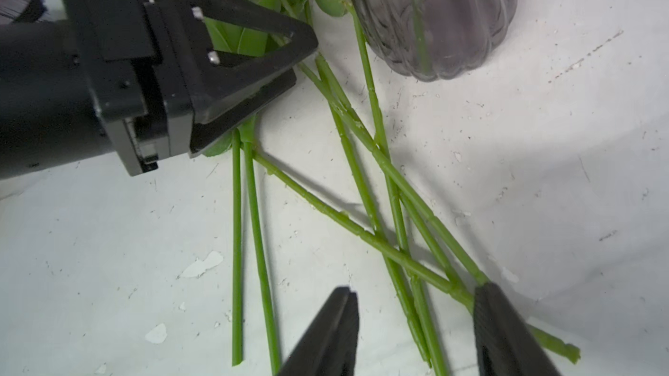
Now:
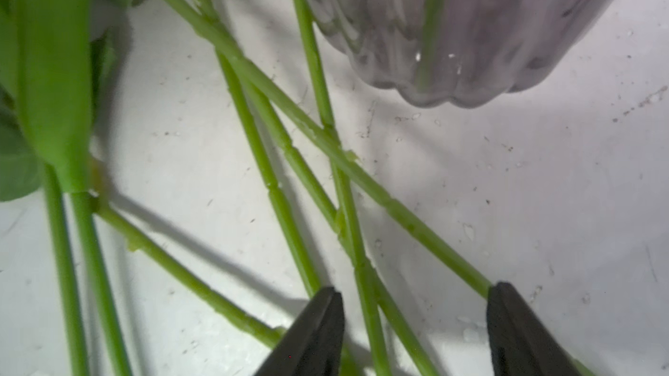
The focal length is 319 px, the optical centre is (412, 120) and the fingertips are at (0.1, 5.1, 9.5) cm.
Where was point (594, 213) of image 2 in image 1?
[540, 139]
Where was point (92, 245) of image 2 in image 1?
[250, 175]
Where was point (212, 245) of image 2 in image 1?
[309, 175]
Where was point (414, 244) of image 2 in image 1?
[424, 168]
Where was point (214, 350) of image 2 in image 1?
[306, 236]
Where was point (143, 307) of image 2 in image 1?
[271, 211]
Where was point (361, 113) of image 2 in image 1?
[393, 95]
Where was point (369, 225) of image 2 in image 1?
[396, 156]
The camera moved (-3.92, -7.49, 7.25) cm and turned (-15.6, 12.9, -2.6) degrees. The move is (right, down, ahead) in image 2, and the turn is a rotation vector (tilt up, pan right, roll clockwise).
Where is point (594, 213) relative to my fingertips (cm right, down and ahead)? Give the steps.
In image 1: (540, 139)
Lens distortion: small
Corrected for the turn = (540, 139) rotated by (15.6, -12.9, 2.6) degrees = (465, 56)
Parallax in y = 56 - 213 = -157 px
Pixels from centre = 56 - 120 = -64 px
Depth = (focal length · move down - pixels from centre · move ahead) / parallax = (319 · (-7.49) - (-64) · 7.25) / (-157) = (-2389.31 - (-464)) / (-157) = -1925.31 / (-157) = 12.3 cm
Right of the camera ≈ 7.0 cm
Down from the camera ≈ 3.4 cm
From the fingertips = (right, down, depth) - fingertips = (7.0, 3.4, 12.3) - (0.1, 5.1, 9.5) = (6.9, -1.7, 2.8) cm
Between the fingers? no
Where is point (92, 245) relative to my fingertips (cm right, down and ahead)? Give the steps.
In image 1: (250, 175)
Lens distortion: small
Corrected for the turn = (250, 175) rotated by (15.6, -12.9, 2.6) degrees = (147, 79)
Parallax in y = 79 - 245 = -166 px
Pixels from centre = 79 - 120 = -41 px
Depth = (focal length · move down - pixels from centre · move ahead) / parallax = (319 · (-7.49) - (-41) · 7.25) / (-166) = (-2389.31 - (-297.25)) / (-166) = -2092.06 / (-166) = 12.6 cm
Right of the camera ≈ -12.7 cm
Down from the camera ≈ 4.6 cm
From the fingertips = (right, down, depth) - fingertips = (-12.7, 4.6, 12.6) - (0.1, 5.1, 9.5) = (-12.8, -0.5, 3.1) cm
Between the fingers? no
